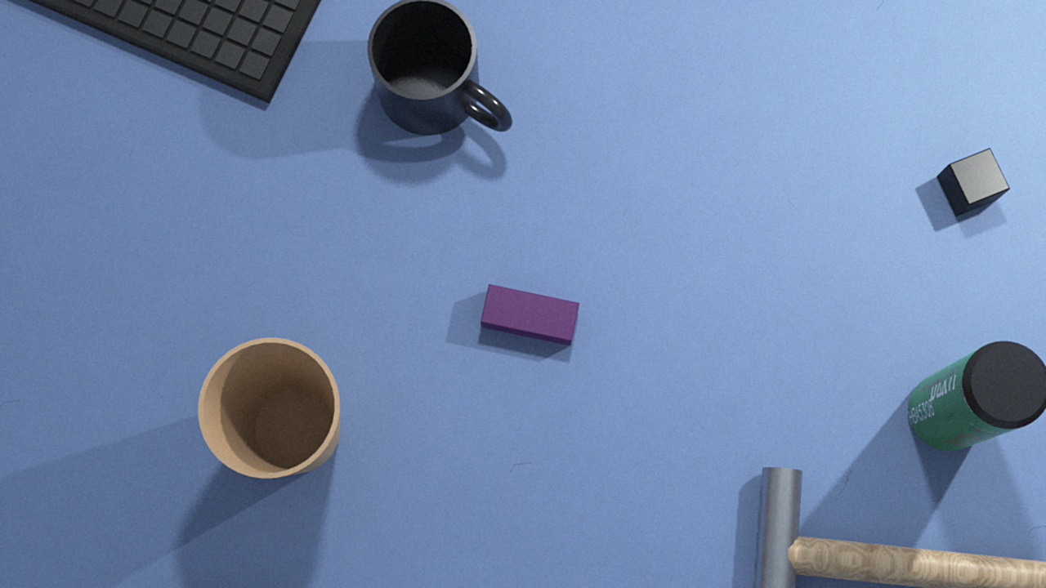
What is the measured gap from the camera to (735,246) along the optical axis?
1044mm

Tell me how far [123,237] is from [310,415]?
0.183m

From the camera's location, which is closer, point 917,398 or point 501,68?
point 917,398

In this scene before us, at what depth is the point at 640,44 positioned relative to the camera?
3.523ft

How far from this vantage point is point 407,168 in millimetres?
1054

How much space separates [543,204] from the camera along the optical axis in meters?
1.049

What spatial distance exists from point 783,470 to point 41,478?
495 mm

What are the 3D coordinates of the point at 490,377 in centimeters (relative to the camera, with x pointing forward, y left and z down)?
(102.4, 2.2, 5.7)

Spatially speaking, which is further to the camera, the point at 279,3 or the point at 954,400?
the point at 279,3

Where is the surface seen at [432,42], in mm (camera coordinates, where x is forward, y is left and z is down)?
(1069, 64, -179)

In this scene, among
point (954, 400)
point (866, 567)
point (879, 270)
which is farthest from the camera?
point (879, 270)

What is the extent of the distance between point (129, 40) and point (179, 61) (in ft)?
0.129

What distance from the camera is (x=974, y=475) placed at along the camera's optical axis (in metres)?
1.012

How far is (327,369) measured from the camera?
0.909 m

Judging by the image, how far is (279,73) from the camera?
3.462 feet

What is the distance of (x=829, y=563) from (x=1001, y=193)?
0.279m

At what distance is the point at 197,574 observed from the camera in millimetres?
996
